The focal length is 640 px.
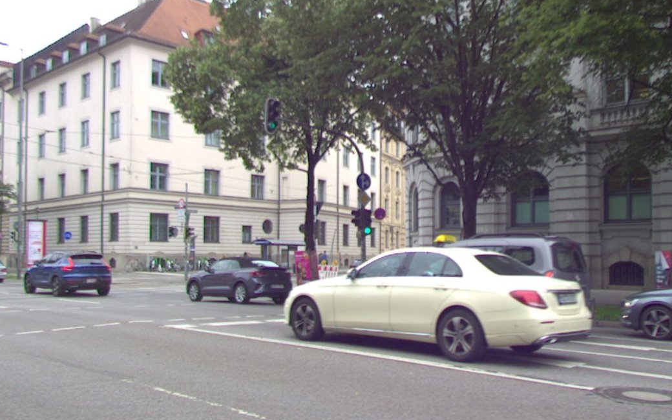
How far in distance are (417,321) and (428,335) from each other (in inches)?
8.7

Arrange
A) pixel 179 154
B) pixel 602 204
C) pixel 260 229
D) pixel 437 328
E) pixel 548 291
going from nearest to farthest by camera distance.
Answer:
pixel 548 291 < pixel 437 328 < pixel 602 204 < pixel 179 154 < pixel 260 229

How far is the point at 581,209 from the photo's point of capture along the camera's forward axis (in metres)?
25.1

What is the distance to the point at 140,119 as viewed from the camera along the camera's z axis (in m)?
53.5

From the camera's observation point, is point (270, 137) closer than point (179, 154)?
Yes

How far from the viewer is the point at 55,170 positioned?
62.9m

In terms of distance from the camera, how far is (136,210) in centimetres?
5276

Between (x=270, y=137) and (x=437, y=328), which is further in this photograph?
(x=270, y=137)

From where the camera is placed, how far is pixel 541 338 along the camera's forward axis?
7176mm

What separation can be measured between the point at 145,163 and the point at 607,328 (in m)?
50.1

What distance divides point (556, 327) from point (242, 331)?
610cm

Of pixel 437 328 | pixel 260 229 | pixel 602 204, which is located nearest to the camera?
pixel 437 328

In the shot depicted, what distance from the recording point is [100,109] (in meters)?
56.6

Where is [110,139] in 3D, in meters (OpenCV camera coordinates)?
(-18.59, -5.62, 55.28)

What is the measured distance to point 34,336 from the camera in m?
11.2

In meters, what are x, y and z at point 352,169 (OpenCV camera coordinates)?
(1.94, -4.33, 71.47)

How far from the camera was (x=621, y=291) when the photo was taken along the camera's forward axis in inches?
306

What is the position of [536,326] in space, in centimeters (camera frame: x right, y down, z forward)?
(230, 130, 720)

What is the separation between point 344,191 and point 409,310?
6172cm

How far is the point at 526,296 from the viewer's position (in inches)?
290

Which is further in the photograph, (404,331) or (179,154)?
(179,154)

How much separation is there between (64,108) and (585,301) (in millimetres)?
62689

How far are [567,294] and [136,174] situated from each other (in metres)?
49.6
